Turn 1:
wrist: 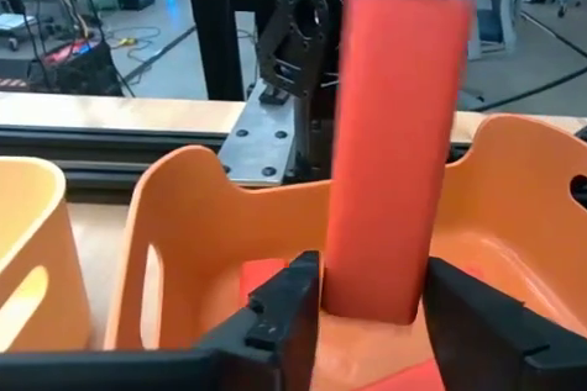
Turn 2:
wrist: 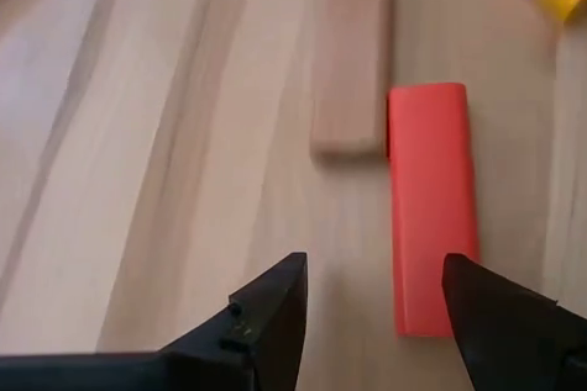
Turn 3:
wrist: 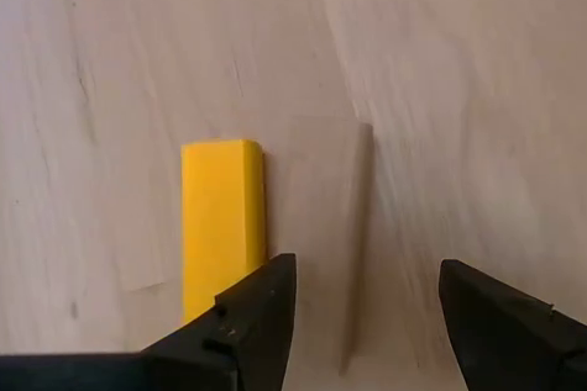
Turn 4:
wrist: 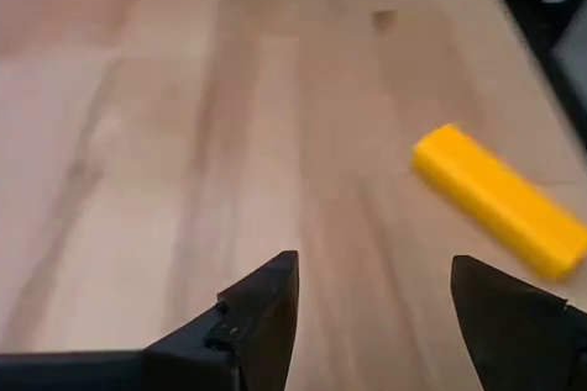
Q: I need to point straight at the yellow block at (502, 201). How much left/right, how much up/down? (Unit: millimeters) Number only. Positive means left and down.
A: [-54, -3]
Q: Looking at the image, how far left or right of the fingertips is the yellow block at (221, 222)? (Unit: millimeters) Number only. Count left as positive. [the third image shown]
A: +46
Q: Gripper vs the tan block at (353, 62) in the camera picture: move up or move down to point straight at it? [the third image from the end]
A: up
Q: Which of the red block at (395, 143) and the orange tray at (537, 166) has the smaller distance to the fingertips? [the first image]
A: red block
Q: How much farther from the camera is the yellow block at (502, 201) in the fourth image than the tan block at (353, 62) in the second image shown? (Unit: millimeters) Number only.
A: 26
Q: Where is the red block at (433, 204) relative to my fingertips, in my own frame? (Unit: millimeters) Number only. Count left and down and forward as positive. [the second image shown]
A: [-16, -17, +13]
